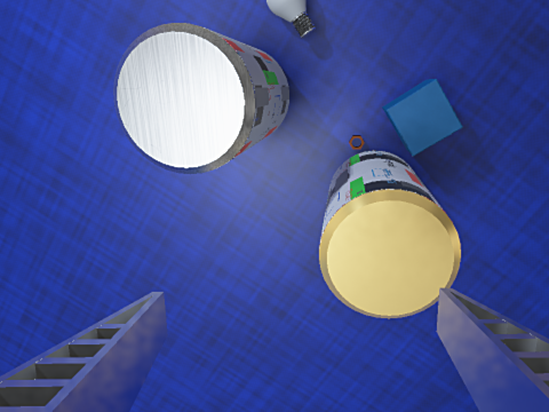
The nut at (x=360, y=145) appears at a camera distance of 28.8 cm.
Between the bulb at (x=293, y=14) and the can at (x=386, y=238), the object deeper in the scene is the bulb.
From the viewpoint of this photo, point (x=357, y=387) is 35.2 cm away.
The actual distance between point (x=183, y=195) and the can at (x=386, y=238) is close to 19.1 cm.
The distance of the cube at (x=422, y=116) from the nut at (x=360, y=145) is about 5.2 cm.
